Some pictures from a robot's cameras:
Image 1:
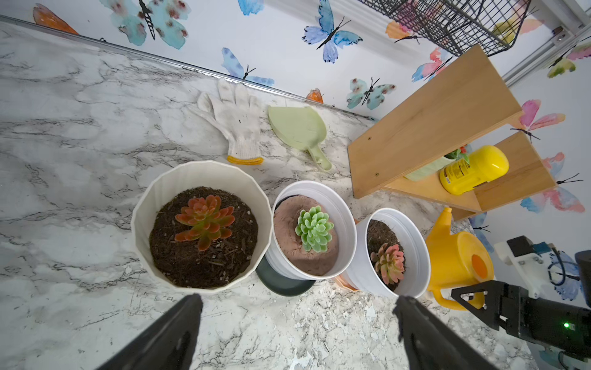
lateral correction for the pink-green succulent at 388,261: Right 14.2 cm
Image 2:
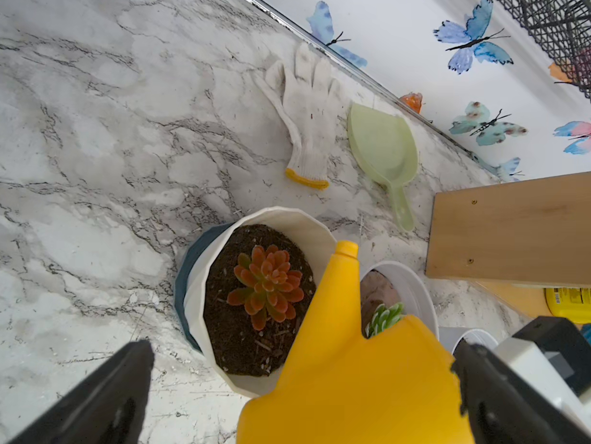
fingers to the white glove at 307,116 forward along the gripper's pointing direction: 39.3 cm
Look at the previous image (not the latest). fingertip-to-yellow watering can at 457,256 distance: 39.8 cm
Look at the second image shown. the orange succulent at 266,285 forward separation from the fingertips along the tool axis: 13.8 cm
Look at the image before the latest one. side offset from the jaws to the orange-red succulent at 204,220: Left 10.8 cm
